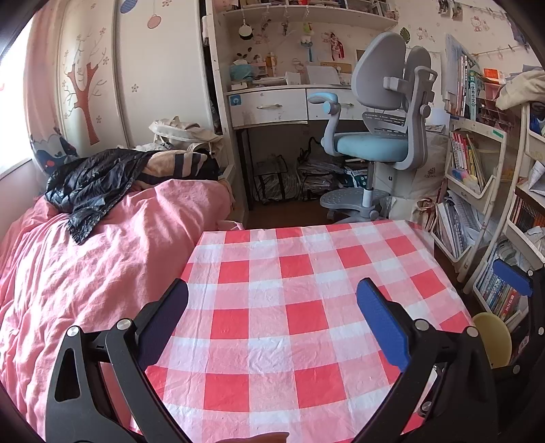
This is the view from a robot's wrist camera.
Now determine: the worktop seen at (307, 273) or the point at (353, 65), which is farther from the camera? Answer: the point at (353, 65)
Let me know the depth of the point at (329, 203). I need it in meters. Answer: approximately 1.04m
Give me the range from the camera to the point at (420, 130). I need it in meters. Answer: approximately 0.53m
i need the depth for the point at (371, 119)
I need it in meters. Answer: approximately 0.61m
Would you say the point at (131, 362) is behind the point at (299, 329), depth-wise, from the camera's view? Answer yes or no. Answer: no
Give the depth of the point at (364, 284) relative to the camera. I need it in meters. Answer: approximately 0.10m
